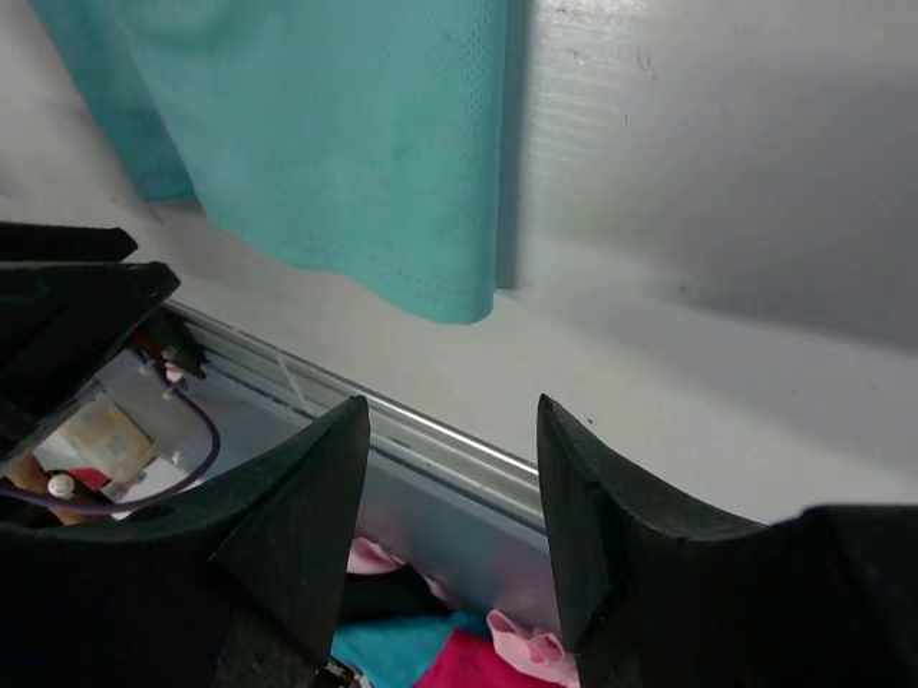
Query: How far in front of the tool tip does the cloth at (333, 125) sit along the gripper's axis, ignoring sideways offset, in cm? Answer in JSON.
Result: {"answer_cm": 6.9}
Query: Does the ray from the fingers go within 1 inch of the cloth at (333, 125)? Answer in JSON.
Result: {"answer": false}
